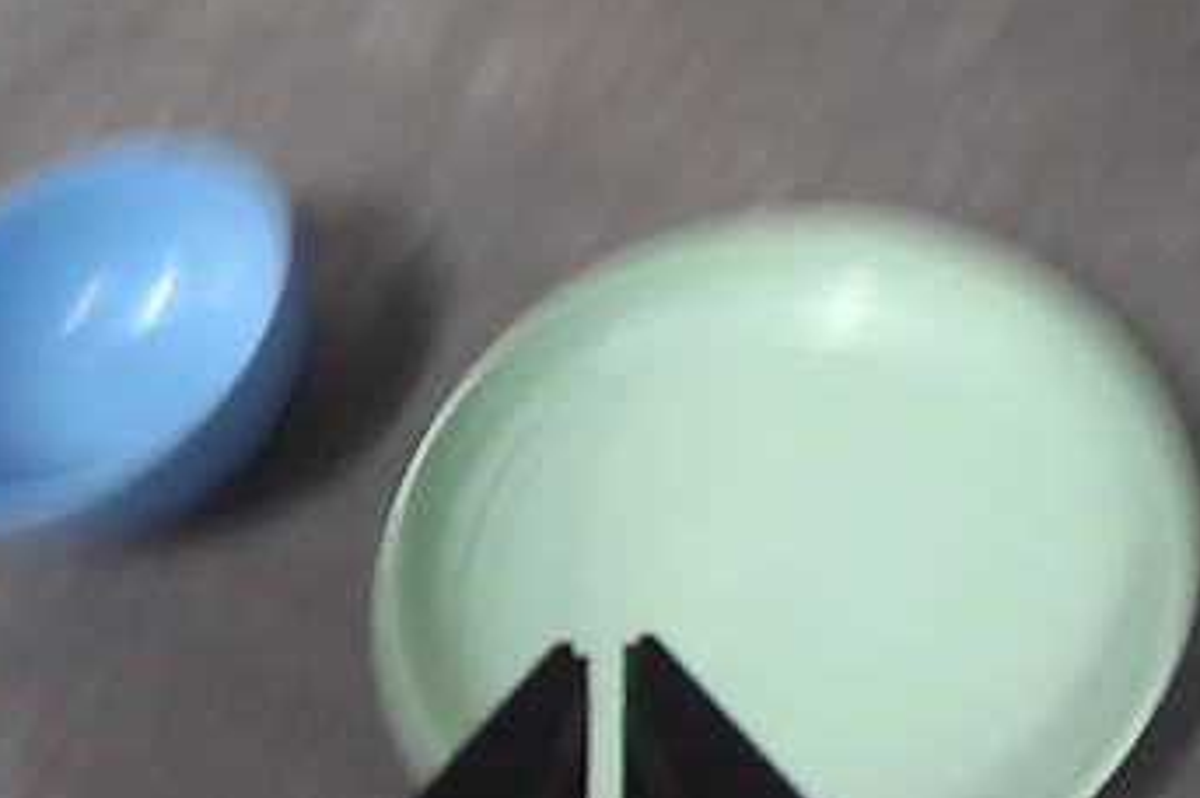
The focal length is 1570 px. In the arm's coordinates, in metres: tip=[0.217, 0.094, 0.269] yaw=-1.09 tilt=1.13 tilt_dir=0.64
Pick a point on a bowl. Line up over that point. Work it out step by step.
Bowl: pixel (82, 341)
Going straight down, the gripper lands: below the picture
Gap right in the picture: about -0.247 m
Gap up in the picture: about 0.277 m
Picture right, in the arm's axes = (cos(yaw), sin(yaw)) = (cos(-1.09), sin(-1.09)) = (0.462, -0.887)
Picture up, in the arm's axes = (-sin(yaw), cos(yaw)) = (0.887, 0.462)
Move = gap right * picture right + gap up * picture up = -0.247 * (0.462, -0.887) + 0.277 * (0.887, 0.462) = (0.132, 0.347) m
New position = tip + move = (0.217, 0.094) + (0.132, 0.347) = (0.349, 0.441) m
Distance to move = sqrt(0.132^2 + 0.347^2) = 0.371 m
Lined up before the move (within 0.02 m)? 0.371 >= 0.02, so no
